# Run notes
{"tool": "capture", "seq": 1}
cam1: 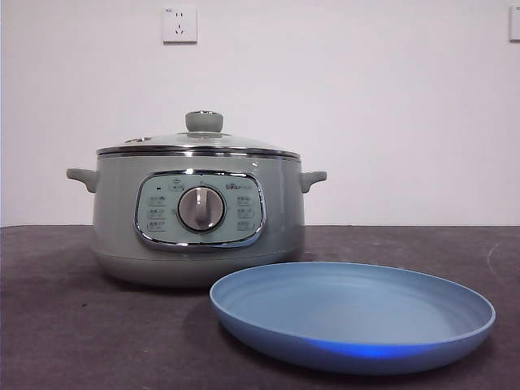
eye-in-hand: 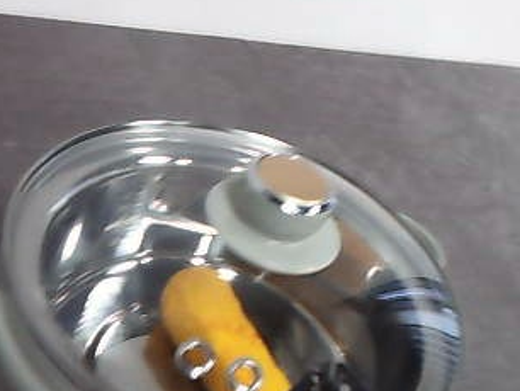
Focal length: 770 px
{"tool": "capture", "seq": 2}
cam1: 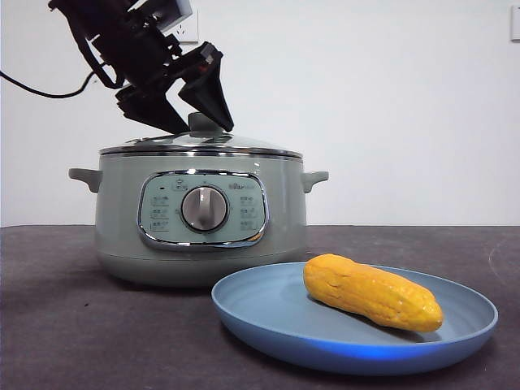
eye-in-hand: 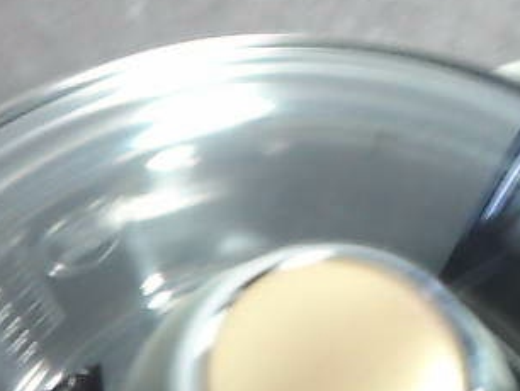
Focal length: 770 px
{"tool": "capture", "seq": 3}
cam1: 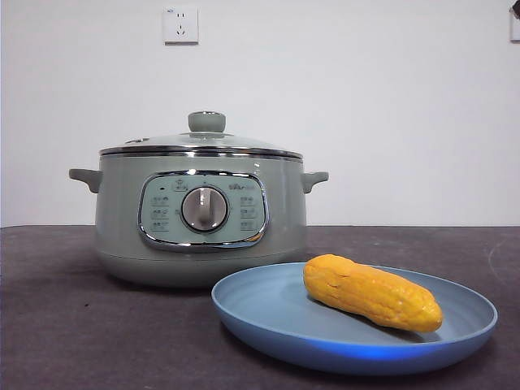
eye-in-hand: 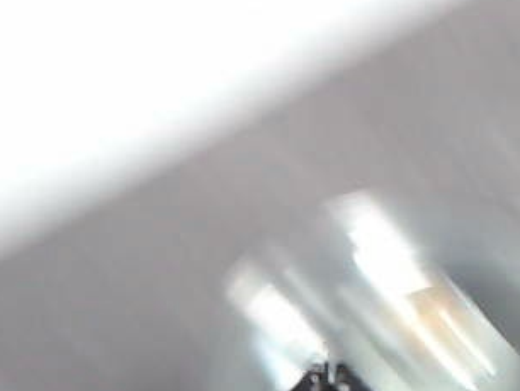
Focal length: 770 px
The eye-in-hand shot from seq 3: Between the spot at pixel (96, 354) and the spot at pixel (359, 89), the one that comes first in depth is the spot at pixel (96, 354).
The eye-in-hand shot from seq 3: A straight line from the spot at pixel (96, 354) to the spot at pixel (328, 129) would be 11.7 inches long.
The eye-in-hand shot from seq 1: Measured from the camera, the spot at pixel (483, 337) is 25.0 inches away.
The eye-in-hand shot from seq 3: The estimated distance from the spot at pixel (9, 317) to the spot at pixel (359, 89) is 15.1 inches.
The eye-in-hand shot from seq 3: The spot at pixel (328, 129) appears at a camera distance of 28.9 inches.
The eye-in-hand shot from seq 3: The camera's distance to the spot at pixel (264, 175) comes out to 27.9 inches.
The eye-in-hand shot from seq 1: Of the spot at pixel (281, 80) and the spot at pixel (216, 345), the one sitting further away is the spot at pixel (281, 80).
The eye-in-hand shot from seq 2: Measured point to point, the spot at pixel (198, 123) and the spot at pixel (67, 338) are 2.8 inches apart.
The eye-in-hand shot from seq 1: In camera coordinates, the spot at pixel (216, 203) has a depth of 14.8 inches.
